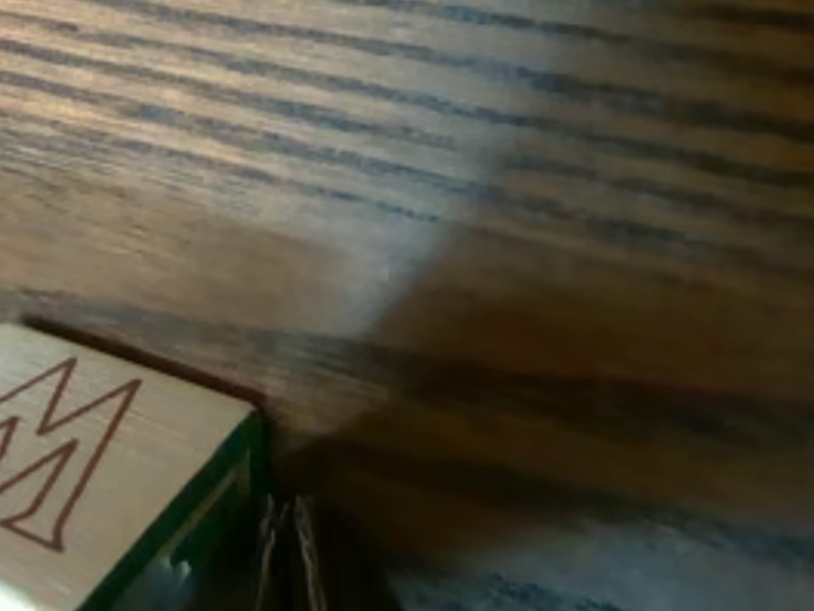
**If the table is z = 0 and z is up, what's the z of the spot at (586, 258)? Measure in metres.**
0.000 meters

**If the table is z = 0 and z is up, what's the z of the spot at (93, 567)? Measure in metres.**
0.023 meters

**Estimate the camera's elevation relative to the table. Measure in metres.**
0.066 meters

